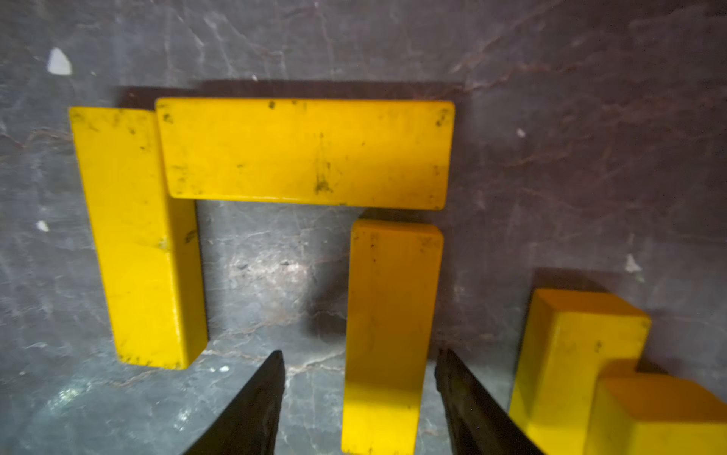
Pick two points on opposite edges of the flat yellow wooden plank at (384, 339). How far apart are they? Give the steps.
Real span ~ 3.0 cm
Opposite edges: (346, 336), (429, 343)
Span in the image = sqrt((429 - 346)**2 + (343 - 336)**2) = 83 px
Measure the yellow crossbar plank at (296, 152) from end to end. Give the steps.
Real span ~ 9.2 cm
Opposite edges: (162, 151), (449, 155)
Span in the image = sqrt((449 - 162)**2 + (155 - 151)**2) = 287 px
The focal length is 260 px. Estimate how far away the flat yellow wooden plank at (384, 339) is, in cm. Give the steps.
Distance = focal length * real span / span in the image = 260 * 3.0 / 83 = 9.4 cm
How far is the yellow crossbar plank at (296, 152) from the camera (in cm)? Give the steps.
Distance = focal length * real span / span in the image = 260 * 9.2 / 287 = 8.3 cm
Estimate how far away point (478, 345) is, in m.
0.105
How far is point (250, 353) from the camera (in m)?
0.115
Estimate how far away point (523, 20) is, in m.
0.080
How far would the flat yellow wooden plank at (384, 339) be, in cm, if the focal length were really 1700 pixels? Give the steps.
Distance = focal length * real span / span in the image = 1700 * 3.0 / 83 = 61.4 cm
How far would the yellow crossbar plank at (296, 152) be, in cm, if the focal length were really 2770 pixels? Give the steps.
Distance = focal length * real span / span in the image = 2770 * 9.2 / 287 = 88.8 cm
